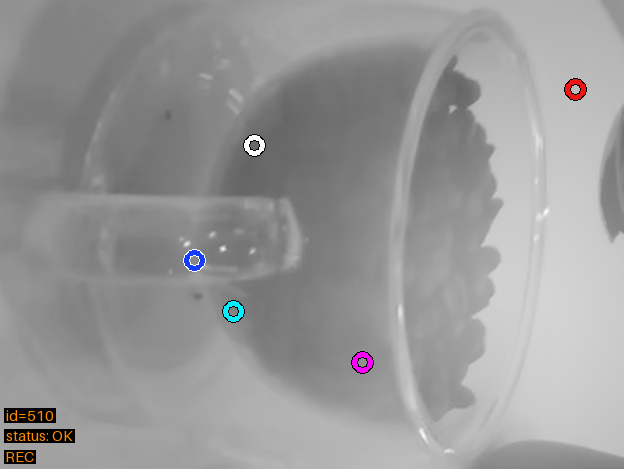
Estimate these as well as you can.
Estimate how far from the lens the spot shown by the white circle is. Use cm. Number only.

20.3

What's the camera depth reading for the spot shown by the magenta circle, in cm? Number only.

18.6

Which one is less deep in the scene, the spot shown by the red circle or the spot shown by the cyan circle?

spot shown by the cyan circle

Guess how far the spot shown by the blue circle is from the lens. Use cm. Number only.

17.5

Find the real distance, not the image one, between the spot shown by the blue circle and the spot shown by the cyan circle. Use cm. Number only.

3.2

